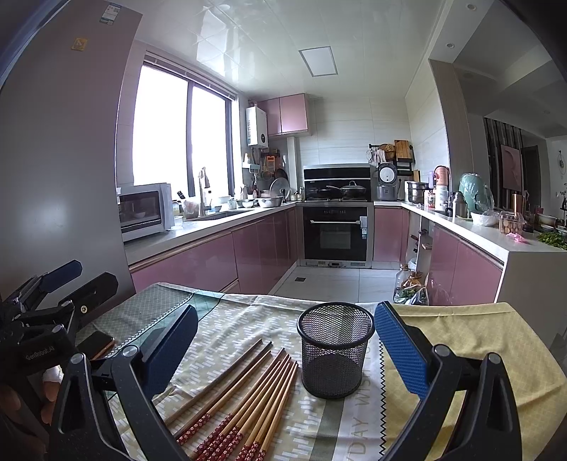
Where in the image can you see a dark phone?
(96, 342)

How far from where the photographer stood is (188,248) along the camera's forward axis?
93.2 centimetres

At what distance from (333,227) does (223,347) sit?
2.278 meters

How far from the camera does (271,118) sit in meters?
2.610

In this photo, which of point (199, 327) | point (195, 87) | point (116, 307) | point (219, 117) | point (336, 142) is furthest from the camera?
point (336, 142)

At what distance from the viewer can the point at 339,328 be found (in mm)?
258

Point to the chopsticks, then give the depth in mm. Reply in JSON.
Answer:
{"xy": [248, 394], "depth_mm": 228}

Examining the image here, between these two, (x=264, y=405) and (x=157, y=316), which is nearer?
(x=264, y=405)

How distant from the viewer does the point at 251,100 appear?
2.443 metres

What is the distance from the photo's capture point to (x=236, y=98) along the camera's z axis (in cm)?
218.9

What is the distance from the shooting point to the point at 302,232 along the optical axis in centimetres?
258.8

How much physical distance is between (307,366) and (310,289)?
6.211ft

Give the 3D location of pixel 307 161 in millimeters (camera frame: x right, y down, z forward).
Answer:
(318, -1177, 2893)

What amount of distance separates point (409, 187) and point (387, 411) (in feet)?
7.291

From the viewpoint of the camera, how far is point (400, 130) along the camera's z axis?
235.0 centimetres

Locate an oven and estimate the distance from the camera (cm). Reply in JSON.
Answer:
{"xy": [335, 234], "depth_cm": 248.7}

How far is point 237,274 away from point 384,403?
1256 mm

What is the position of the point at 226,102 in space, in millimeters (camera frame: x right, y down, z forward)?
(-713, -1770, 2197)

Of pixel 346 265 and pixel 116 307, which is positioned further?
pixel 346 265

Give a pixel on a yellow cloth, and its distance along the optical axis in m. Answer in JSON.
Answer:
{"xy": [461, 333], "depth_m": 0.267}

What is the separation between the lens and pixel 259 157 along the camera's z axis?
2.739 m
